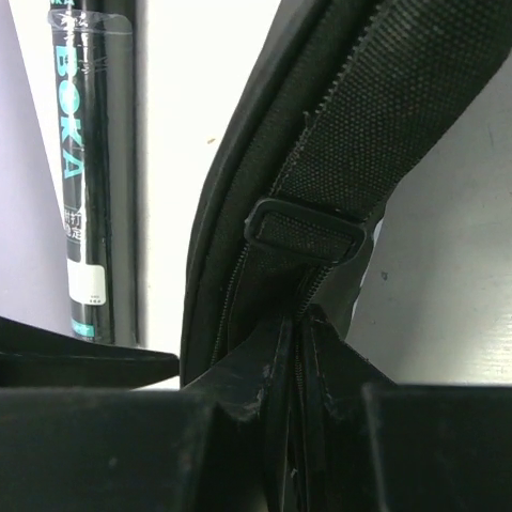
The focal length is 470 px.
Query: Would the white barcode label seen at 87,274 go between two walls 5.5 centimeters apart?
Result: yes
Query: depth from camera for the white barcode label seen at 87,274
(in cm) Reply in plain English.
Result: The depth is 45.3 centimeters.
